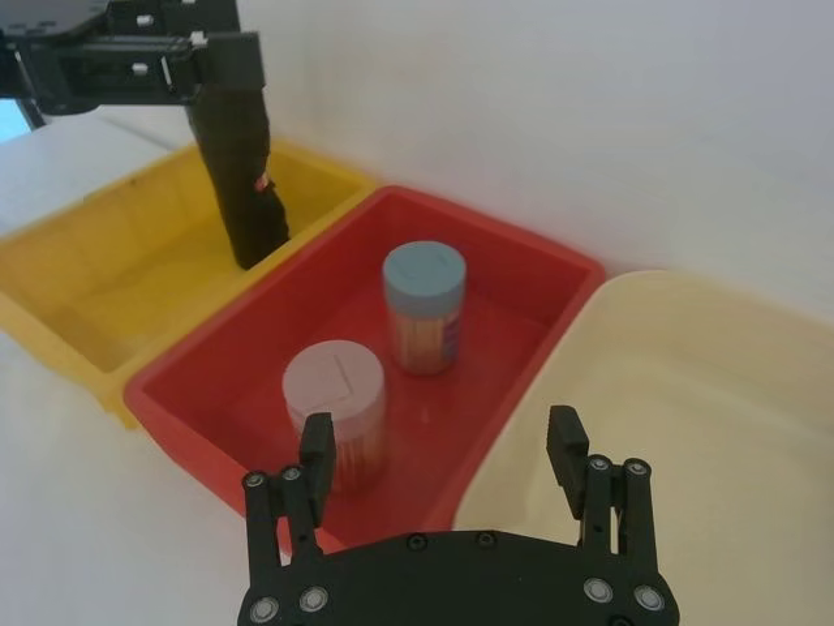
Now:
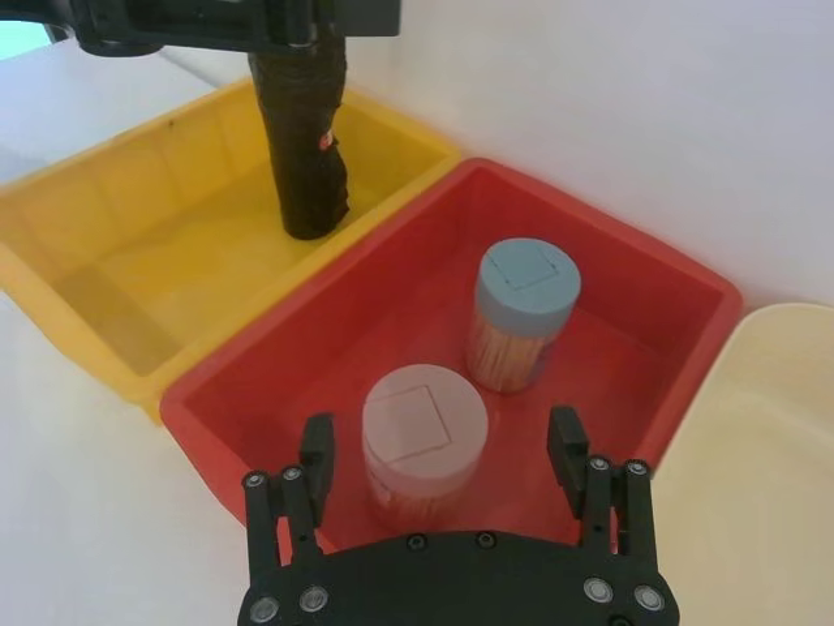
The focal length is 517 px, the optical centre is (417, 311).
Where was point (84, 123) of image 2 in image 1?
[59, 192]
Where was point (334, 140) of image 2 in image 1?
[270, 183]
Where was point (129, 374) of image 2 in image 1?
[100, 372]
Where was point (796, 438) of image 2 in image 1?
[674, 387]
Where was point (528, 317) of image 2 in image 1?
[422, 299]
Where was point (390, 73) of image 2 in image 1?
[314, 126]
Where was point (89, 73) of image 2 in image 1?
[63, 152]
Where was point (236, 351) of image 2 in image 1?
[187, 347]
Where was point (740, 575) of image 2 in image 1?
hidden
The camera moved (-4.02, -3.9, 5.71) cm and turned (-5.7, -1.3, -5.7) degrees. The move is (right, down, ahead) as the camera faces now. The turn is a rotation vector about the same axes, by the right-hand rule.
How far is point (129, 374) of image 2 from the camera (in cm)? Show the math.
In image 1: (100, 372)
Lens distortion: small
Corrected for the turn = (100, 372) rotated by (5.7, 1.3, 5.7) degrees = (115, 289)
Parallax in y = 289 - 374 = -85 px
Pixels from centre = 289 - 311 = -22 px
Depth = (focal length · move down - pixels from centre · move ahead) / parallax = (517 · (-3.9) - (-22) · 5.71) / (-85) = (-2016.3 - (-125.62)) / (-85) = -1890.68 / (-85) = 22.2 cm
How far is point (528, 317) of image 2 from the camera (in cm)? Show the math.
In image 1: (422, 299)
Lens distortion: small
Corrected for the turn = (422, 299) rotated by (5.7, 1.3, 5.7) degrees = (438, 248)
Parallax in x = 438 - 528 = -90 px
Pixels from centre = 438 - 417 = 21 px
Depth = (focal length · move right - pixels from centre · move ahead) / parallax = (517 · (-4.02) - 21 · 5.71) / (-90) = (-2078.34 - 119.91) / (-90) = -2198.25 / (-90) = 24.4 cm
